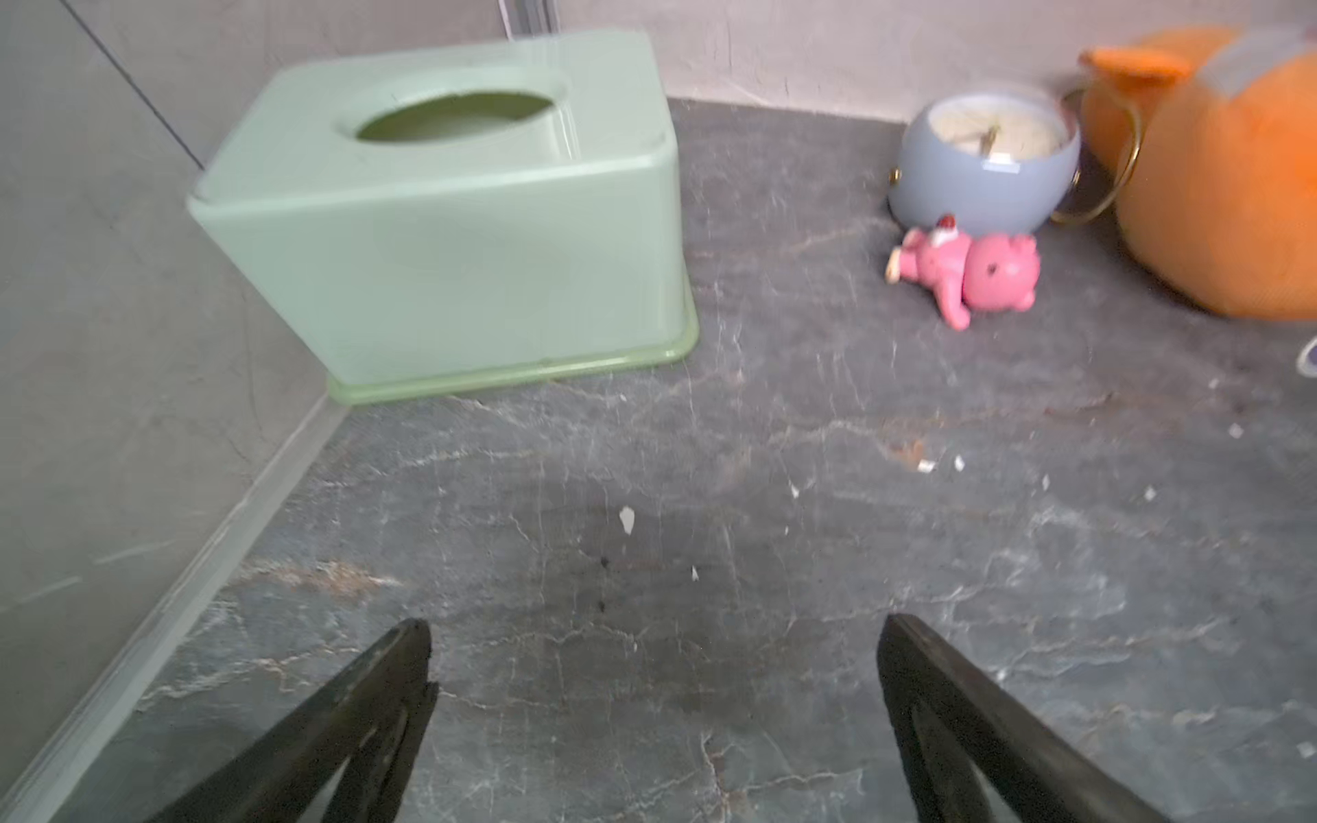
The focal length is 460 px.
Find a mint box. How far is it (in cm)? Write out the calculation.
Position in the image: (457, 228)
Edge pixels: (219, 248), (679, 189)
Size in pixels = sqrt((679 - 219)^2 + (248 - 189)^2) = 464 px
Actual size ≈ 17.1 cm
Distance from the camera = focal length * actual size / size in pixels = 460 * 17.1 / 464 = 17.0 cm
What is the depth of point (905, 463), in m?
0.20
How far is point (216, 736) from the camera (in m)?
0.16
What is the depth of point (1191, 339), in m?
0.23
